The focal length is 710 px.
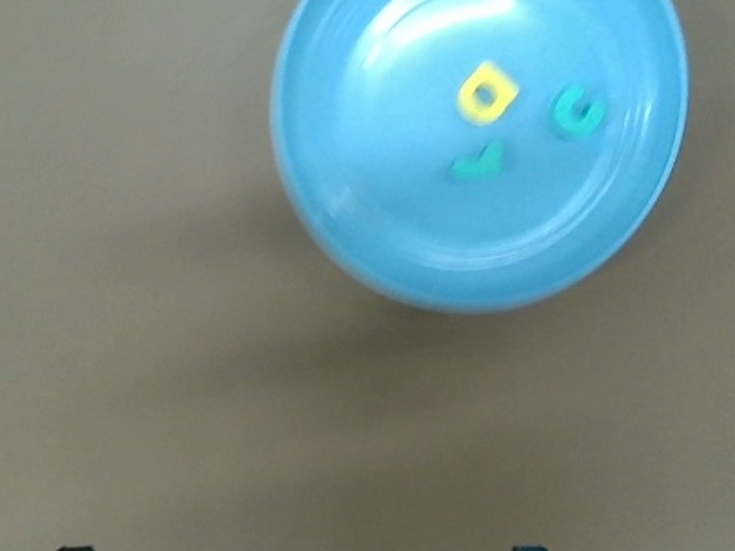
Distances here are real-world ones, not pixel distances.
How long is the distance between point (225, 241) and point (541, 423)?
0.210 m

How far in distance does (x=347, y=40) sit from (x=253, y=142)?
71 mm

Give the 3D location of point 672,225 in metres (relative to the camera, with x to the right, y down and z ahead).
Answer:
(0.163, -0.026, 0.379)

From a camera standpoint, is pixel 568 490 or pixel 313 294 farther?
pixel 568 490

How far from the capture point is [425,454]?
16.49 inches

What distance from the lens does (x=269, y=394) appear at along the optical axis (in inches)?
16.12

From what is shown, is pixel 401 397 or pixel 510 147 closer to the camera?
pixel 510 147

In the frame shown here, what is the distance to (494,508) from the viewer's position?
0.429 m

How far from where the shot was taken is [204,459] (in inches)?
16.63

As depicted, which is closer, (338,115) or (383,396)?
(338,115)

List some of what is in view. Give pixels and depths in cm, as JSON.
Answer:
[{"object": "blue plate", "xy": [363, 216], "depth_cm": 36.7}]

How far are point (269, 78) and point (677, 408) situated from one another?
0.967 feet

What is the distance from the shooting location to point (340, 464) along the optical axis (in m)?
0.422

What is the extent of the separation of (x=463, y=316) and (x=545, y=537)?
156 mm

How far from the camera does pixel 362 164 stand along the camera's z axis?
364mm

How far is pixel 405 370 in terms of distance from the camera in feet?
1.326

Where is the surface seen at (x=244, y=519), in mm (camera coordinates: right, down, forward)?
(-77, 153, 434)

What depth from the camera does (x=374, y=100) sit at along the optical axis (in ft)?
1.169
